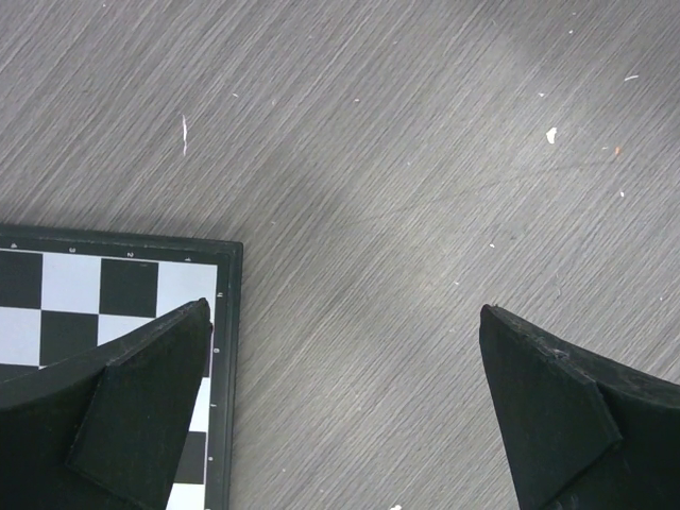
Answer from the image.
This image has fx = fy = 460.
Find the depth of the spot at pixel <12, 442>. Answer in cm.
6
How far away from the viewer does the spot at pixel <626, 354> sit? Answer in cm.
31
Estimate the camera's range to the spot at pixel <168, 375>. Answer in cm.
12
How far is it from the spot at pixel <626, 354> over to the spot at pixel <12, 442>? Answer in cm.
35
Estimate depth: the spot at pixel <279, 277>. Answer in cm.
31
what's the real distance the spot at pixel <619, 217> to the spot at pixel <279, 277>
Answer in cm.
23
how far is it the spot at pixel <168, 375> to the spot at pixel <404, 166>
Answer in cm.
22
